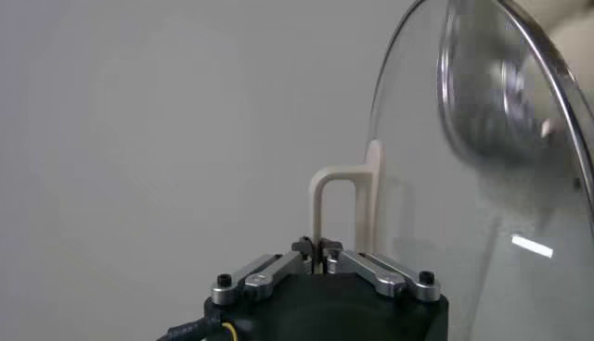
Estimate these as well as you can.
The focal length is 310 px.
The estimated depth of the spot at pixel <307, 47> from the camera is 49.7 cm.
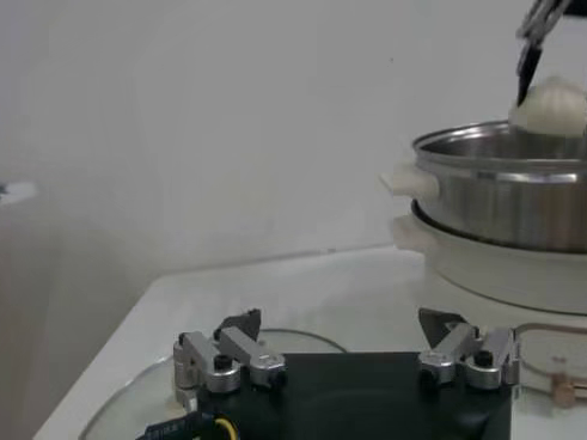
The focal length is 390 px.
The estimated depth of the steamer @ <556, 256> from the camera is 28.7 cm.
